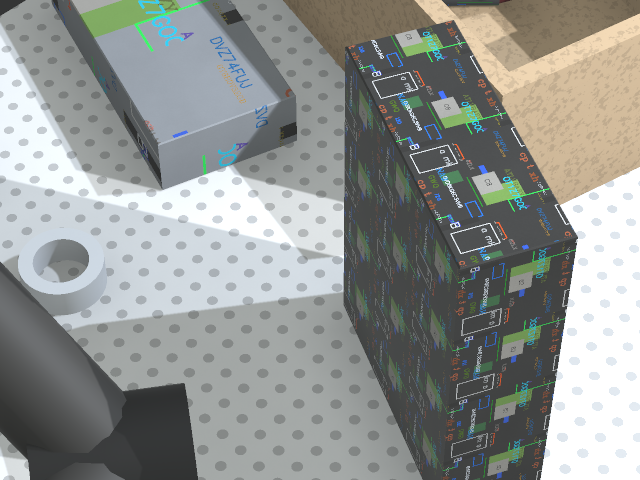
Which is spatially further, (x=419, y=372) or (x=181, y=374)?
(x=181, y=374)

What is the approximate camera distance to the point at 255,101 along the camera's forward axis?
1.117m

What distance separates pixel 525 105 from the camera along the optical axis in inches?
40.41

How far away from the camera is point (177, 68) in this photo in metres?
1.136

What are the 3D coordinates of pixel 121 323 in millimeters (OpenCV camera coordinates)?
(-112, 47, 1062)

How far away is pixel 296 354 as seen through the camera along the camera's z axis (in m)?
1.048

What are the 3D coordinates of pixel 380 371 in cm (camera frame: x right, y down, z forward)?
(3.3, 7.1, 102.3)

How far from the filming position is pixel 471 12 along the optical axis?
4.003 ft

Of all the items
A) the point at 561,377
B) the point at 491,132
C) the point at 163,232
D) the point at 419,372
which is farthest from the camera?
the point at 163,232

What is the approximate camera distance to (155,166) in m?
1.121

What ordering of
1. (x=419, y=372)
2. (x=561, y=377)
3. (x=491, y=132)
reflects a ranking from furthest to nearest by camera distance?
1. (x=561, y=377)
2. (x=419, y=372)
3. (x=491, y=132)

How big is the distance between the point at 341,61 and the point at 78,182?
0.186 meters

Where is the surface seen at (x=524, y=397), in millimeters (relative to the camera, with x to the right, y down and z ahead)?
(100, 77, 920)

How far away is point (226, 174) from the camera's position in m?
1.135

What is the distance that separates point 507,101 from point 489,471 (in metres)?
0.201

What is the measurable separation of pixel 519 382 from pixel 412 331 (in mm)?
60

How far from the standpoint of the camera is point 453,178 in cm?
85.7

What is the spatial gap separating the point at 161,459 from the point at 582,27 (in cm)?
61.0

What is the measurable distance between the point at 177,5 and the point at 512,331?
0.395 meters

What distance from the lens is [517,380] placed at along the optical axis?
90.7 centimetres

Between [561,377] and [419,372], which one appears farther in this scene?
[561,377]

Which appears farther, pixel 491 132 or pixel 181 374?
pixel 181 374

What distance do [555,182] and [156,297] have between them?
0.791 ft
